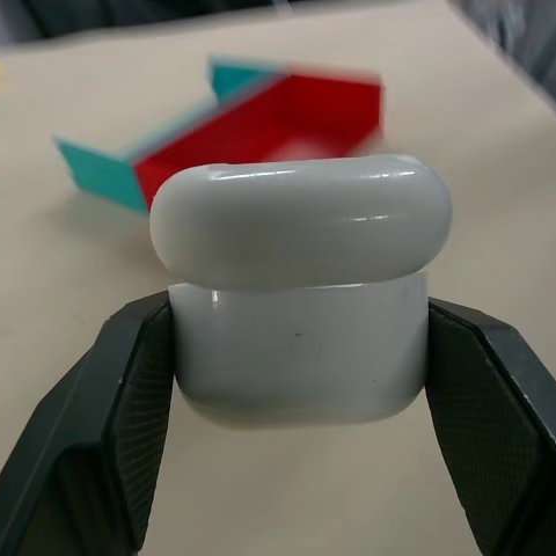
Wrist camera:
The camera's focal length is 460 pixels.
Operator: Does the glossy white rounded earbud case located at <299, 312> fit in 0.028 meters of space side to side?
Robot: No.
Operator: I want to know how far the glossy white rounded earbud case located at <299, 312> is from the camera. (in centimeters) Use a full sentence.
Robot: The depth of the glossy white rounded earbud case located at <299, 312> is 8.4 centimeters.
